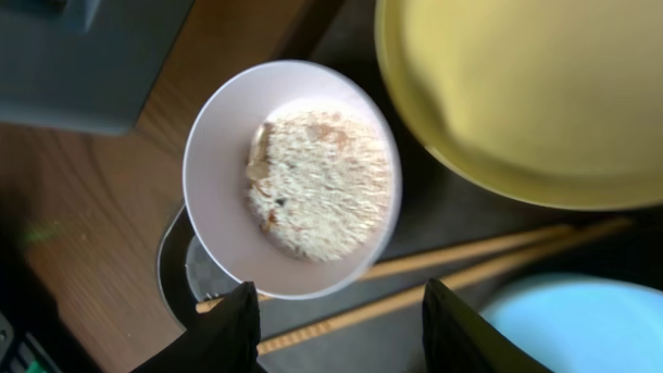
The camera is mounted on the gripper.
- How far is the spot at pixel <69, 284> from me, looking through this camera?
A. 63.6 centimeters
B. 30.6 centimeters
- B
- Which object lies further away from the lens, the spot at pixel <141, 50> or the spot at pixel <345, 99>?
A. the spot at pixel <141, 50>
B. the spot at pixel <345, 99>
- A
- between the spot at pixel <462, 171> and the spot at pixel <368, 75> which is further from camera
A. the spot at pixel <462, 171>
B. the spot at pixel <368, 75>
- B
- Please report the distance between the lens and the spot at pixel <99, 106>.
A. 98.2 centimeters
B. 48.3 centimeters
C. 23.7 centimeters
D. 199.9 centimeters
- C
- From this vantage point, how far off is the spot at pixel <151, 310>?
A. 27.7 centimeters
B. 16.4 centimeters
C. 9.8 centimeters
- A
